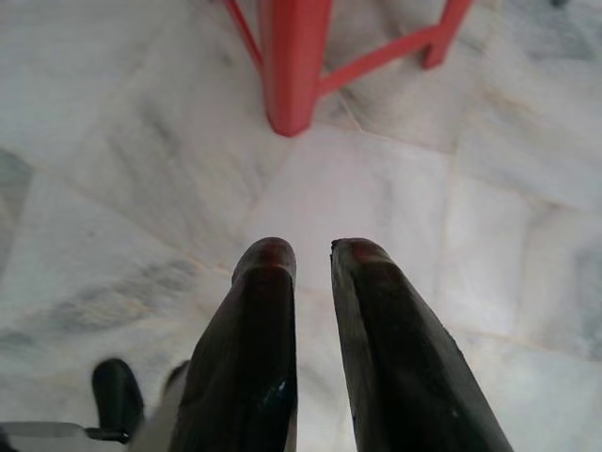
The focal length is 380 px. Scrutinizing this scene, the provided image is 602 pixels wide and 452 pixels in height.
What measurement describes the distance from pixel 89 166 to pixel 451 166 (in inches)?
24.89

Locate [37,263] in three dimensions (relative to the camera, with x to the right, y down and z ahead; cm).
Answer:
(-45.3, 7.0, 65.3)

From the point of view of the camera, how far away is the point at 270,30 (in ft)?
1.32

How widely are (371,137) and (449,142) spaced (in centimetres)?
13.7

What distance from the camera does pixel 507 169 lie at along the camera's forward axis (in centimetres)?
66.1

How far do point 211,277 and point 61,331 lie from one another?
0.889 feet

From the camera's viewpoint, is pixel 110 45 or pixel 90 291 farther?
pixel 110 45

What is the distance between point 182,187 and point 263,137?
0.17 m

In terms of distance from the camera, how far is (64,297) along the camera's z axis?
0.65 meters

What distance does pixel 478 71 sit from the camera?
0.67 meters

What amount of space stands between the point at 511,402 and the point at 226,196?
600 mm

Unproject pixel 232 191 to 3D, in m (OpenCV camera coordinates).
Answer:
(-0.115, -0.053, 0.656)

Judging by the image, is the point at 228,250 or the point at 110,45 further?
the point at 110,45

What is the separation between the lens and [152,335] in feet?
2.11

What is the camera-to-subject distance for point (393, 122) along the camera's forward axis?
26.01 inches

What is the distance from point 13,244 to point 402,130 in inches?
27.65

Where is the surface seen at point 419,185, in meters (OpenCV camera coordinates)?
(0.207, -0.063, 0.655)

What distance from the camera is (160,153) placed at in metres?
0.66

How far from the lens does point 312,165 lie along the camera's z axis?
0.66m

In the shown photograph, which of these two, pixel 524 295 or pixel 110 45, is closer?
pixel 524 295

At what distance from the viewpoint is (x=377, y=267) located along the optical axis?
75 millimetres
